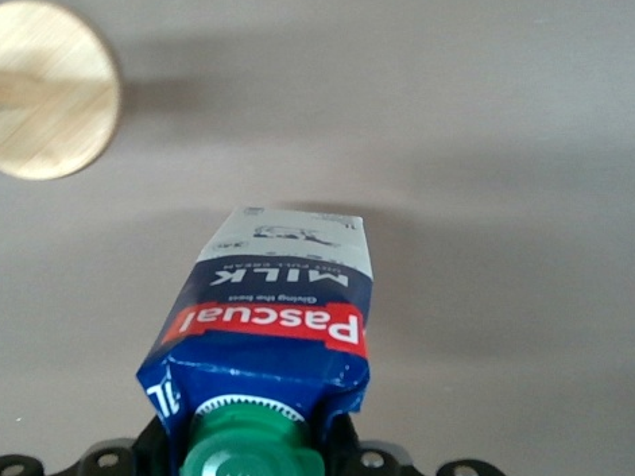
the point at (74, 345) further from lens than the point at (387, 459)
Answer: Yes.
Is the point at (124, 263) nearer the camera than the milk located at (274, 355), or is it the reverse?
Answer: The milk located at (274, 355).
Along the viewing direction, how far away is the point at (294, 151)?
Answer: ~14.9 inches.
